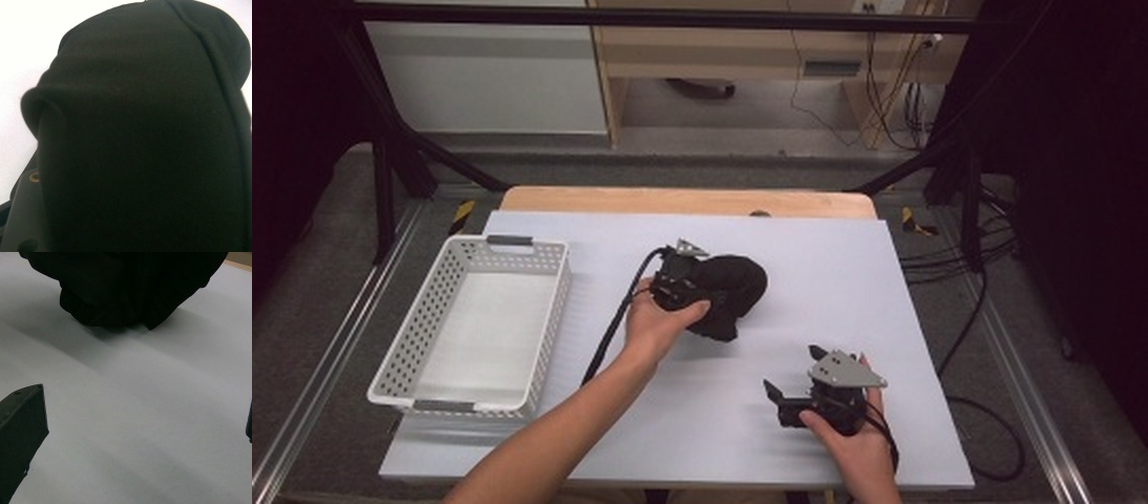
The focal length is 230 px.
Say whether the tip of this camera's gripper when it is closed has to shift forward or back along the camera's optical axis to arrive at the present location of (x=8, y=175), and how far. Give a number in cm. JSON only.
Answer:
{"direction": "forward", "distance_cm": 3.1}

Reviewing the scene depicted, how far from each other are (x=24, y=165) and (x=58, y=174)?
0.321 feet

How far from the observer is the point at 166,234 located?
0.058 m

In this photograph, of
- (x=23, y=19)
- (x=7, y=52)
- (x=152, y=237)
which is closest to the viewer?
(x=152, y=237)

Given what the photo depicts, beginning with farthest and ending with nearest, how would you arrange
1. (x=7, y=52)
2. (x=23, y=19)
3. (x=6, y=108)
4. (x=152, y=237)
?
(x=23, y=19) > (x=7, y=52) > (x=6, y=108) > (x=152, y=237)

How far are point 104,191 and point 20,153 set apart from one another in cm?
11.5

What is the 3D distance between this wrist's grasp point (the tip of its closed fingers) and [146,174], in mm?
51

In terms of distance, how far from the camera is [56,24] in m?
0.224

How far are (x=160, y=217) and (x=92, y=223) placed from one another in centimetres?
1.8

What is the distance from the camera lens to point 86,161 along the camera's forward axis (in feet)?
0.216

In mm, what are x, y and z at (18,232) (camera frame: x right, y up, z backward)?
(-28, -28, -56)

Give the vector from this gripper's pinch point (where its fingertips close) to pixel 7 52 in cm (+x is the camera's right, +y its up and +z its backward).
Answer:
(-10.3, 7.3, -7.9)

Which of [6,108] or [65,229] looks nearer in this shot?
[65,229]

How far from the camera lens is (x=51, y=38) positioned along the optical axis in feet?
0.703

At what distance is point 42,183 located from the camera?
0.070m

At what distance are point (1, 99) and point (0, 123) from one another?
22 mm

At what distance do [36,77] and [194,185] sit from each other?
16.7cm

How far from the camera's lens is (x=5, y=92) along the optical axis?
17.3 cm

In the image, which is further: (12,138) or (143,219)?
(12,138)

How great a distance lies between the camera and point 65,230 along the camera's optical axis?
0.060 m

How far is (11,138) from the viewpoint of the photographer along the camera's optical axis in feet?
0.516

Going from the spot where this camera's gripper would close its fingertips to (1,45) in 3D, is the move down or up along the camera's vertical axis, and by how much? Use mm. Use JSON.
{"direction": "up", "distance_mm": 80}

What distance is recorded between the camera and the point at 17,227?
5.8 cm

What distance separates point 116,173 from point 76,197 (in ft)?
0.044

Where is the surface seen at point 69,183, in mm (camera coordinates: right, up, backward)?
(-16, -17, -65)

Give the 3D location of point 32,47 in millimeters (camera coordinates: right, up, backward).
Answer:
(-87, 72, -202)
